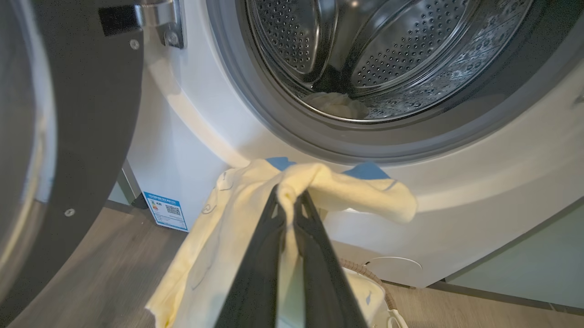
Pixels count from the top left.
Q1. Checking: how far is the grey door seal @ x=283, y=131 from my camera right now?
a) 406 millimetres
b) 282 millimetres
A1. b) 282 millimetres

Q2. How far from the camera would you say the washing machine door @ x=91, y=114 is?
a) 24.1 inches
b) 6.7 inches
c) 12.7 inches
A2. b) 6.7 inches

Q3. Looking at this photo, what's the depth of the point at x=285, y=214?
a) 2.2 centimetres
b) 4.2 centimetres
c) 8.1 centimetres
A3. c) 8.1 centimetres

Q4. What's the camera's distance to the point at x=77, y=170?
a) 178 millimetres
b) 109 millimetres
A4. a) 178 millimetres

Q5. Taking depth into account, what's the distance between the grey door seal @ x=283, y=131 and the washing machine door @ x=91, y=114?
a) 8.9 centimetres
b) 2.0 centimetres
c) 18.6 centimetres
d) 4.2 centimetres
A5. c) 18.6 centimetres

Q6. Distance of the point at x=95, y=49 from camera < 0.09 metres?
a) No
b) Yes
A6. a) No

